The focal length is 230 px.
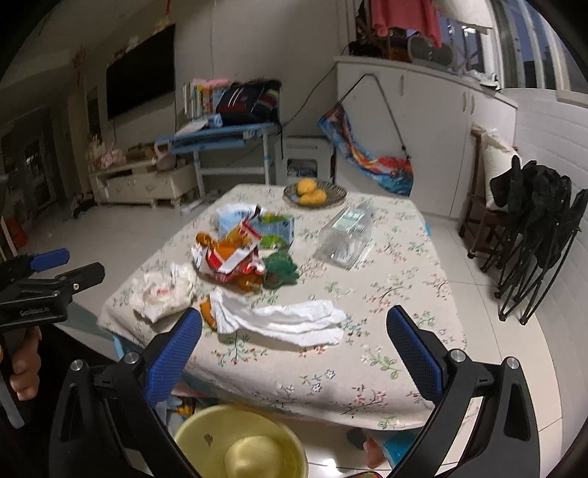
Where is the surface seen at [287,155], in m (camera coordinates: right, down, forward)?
(-0.039, -0.560, 1.313)

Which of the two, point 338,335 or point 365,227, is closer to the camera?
point 338,335

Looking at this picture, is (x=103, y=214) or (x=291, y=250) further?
(x=103, y=214)

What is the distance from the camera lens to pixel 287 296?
0.281m

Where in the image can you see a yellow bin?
[239, 445]

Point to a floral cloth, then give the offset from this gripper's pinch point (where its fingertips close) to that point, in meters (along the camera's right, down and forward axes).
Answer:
(397, 294), offset (0.134, 0.026, 0.140)

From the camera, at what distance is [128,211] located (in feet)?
5.593

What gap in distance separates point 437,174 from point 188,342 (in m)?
1.446

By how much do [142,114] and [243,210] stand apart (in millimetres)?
2295

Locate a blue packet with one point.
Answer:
(272, 228)

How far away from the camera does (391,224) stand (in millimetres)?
432

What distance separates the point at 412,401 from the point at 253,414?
262mm

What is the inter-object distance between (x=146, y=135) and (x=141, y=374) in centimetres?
248.5

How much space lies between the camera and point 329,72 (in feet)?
3.731

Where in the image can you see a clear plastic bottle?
[346, 235]

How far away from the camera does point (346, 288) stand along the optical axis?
28.9 cm

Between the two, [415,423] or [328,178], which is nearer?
[415,423]

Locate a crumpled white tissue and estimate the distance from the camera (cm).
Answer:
(162,291), 24.7 cm

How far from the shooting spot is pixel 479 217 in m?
1.020

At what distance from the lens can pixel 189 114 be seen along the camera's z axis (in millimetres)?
1336

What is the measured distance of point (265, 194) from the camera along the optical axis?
57.1 cm

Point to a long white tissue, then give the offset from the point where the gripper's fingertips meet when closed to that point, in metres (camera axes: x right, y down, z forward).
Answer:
(287,320), offset (-0.008, 0.042, 0.105)

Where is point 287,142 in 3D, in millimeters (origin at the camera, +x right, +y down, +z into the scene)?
(-41, -630, 1265)
